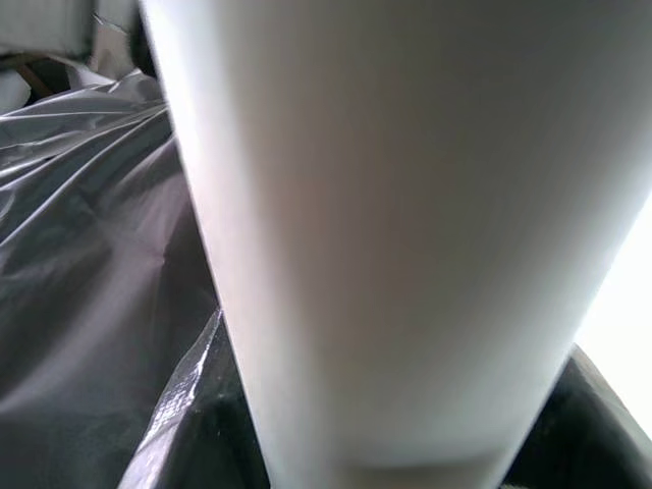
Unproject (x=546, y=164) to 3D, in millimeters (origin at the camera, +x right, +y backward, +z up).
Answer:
(24, -45, 8)

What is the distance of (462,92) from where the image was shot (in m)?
0.042

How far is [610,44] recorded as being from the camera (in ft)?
0.131

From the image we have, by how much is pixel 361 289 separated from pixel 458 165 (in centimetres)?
2.0

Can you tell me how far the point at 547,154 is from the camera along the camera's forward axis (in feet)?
0.147

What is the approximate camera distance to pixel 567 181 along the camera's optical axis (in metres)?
0.047

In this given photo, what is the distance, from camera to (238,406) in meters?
0.061

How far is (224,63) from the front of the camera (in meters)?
0.048

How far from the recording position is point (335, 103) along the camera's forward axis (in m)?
0.045

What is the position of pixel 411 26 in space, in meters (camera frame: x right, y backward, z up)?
(0.008, -0.040, 0.021)

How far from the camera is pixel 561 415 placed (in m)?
0.062

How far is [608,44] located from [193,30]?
0.044 meters

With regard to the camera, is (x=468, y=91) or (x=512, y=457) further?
(x=512, y=457)

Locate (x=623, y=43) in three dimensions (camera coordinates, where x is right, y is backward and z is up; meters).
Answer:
(0.029, -0.040, 0.019)

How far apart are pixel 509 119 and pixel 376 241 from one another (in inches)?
0.78

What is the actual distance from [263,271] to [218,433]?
24 millimetres

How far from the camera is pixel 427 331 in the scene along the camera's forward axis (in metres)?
0.055

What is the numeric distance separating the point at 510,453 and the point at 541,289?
0.093 ft
